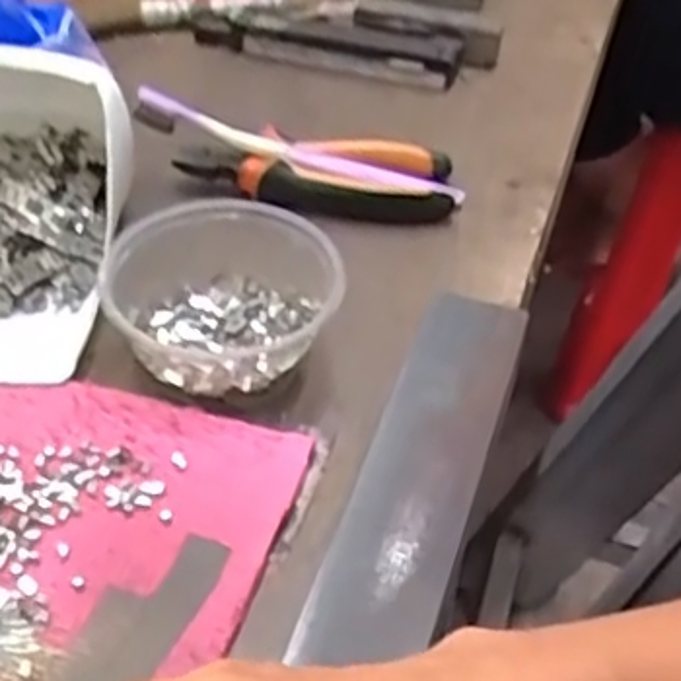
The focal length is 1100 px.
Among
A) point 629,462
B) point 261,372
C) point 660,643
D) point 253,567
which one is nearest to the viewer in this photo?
point 660,643

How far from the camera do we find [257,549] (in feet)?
1.41

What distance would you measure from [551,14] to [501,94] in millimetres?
111

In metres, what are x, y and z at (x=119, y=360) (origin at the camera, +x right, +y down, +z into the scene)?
(-0.102, 0.009, 0.501)

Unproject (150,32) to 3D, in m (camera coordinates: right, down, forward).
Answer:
(-0.128, -0.207, 0.749)

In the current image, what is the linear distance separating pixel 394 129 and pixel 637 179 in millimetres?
807

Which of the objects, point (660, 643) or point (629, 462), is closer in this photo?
point (660, 643)

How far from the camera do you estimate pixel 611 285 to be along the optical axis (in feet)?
5.06

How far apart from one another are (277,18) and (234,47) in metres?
0.03

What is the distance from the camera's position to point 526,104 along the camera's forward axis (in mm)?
714

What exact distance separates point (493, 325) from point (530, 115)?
0.22 m

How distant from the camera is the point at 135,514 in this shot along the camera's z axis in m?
0.44

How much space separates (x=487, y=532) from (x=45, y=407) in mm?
765

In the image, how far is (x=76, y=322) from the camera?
1.705 ft

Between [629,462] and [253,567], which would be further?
[629,462]

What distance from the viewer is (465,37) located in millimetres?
737

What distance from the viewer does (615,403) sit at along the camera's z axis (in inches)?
37.94

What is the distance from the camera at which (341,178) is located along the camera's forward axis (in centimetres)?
60.9

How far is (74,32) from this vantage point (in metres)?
0.63

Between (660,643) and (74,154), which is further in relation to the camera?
(74,154)

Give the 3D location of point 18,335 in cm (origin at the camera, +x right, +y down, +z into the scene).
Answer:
(-15.4, -0.3, 51.6)

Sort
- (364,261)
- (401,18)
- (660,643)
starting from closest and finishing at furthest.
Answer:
(660,643), (364,261), (401,18)

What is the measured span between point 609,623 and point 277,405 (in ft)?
0.64
